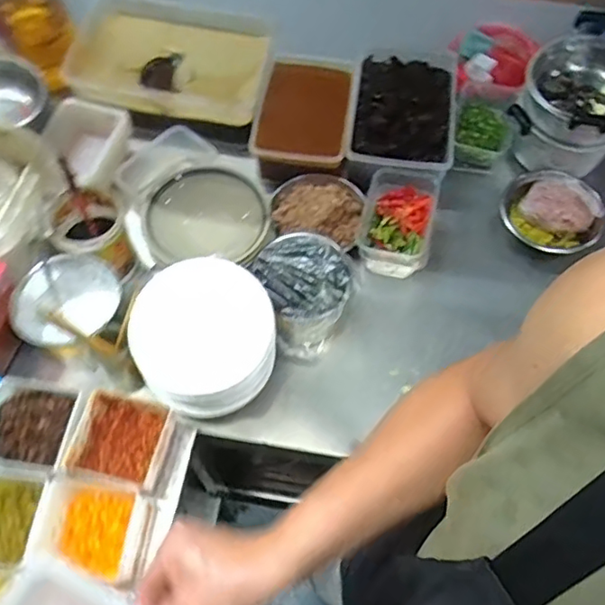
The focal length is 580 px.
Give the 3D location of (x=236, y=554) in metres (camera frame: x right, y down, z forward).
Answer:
(-0.053, 0.203, 0.462)

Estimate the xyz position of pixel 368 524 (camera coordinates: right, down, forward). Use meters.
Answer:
(0.055, 0.185, 0.475)

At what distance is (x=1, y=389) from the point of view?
78.8cm

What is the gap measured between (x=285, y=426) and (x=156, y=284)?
0.288 m

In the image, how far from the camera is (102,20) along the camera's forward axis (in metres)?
1.177

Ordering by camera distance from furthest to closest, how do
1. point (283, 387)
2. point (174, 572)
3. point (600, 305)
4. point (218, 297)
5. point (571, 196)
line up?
point (571, 196) → point (283, 387) → point (218, 297) → point (174, 572) → point (600, 305)

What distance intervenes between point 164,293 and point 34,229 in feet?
0.853

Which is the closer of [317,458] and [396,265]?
[317,458]

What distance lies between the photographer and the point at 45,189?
912 millimetres

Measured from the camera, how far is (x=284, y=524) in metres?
0.466

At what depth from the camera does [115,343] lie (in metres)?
0.832

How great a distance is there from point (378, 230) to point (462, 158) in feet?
0.861

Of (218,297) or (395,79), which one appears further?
(395,79)

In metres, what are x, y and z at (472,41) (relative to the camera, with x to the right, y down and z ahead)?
(0.526, -0.805, 1.827)

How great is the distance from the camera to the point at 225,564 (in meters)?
0.454

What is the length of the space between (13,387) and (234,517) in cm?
89.6

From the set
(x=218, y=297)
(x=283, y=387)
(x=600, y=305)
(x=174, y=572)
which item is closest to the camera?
(x=600, y=305)

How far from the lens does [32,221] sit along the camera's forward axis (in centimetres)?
88.7

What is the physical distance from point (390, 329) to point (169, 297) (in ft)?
1.241

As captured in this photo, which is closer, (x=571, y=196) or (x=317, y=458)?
(x=317, y=458)

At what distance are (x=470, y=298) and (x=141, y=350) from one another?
0.564m

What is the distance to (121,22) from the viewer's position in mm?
1161

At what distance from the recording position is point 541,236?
1024mm
